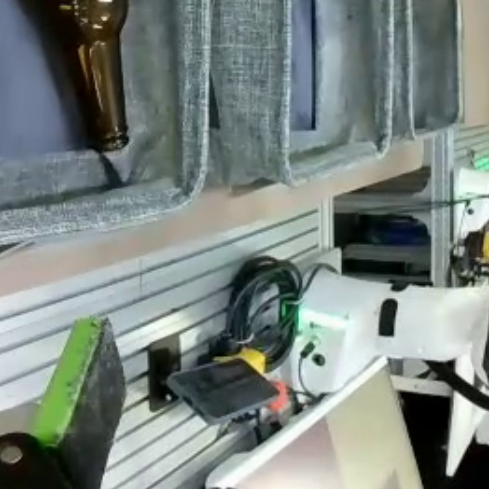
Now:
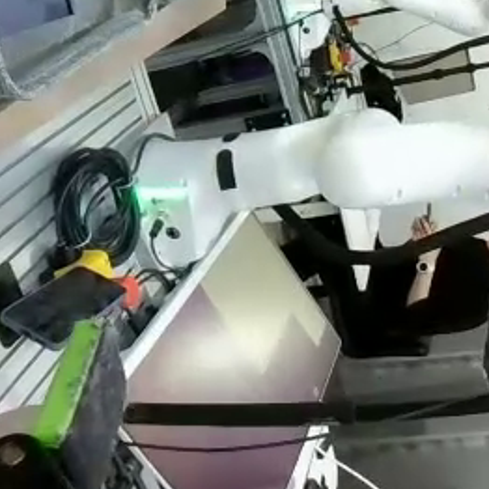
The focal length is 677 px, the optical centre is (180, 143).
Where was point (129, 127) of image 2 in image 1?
[306, 251]
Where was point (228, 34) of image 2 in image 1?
[394, 196]
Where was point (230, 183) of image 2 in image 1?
[388, 330]
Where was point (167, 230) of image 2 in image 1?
[314, 355]
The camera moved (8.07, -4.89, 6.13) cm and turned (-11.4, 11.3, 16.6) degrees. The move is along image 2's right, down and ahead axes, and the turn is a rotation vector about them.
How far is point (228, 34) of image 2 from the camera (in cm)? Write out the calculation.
Match in image 1: (394, 196)
Lens distortion: too large to triangulate
Depth by eye ≈ 200.9 cm
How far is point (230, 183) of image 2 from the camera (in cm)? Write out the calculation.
Match in image 1: (388, 330)
Lens distortion: too large to triangulate
Depth by eye ≈ 95.4 cm
